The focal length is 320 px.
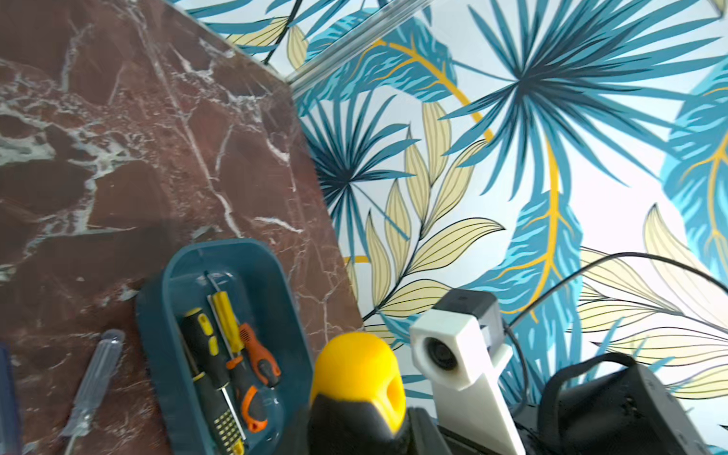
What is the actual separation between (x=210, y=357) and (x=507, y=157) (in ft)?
1.990

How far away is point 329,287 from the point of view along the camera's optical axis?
63.1 centimetres

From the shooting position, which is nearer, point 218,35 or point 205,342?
point 205,342

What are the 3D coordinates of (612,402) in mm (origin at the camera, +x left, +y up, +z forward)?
(-146, -97, 189)

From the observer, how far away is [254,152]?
22.21 inches

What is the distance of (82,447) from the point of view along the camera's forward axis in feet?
0.770

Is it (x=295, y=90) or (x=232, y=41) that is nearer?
(x=232, y=41)

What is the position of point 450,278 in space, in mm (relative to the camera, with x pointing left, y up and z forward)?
(-185, -105, 698)

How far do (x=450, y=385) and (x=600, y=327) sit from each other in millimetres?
588

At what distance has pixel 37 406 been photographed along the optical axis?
0.727 feet

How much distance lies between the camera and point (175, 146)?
0.413 m

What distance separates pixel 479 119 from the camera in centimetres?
67.3

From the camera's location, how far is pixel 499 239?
25.87 inches

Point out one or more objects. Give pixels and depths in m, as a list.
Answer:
- worktop (98, 159): 0.321 m
- box (267, 279): 0.413 m

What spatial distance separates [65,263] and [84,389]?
0.324 feet

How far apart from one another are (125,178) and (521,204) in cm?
63.8

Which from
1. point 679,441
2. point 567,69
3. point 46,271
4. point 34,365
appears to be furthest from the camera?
point 567,69

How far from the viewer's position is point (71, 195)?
0.288m
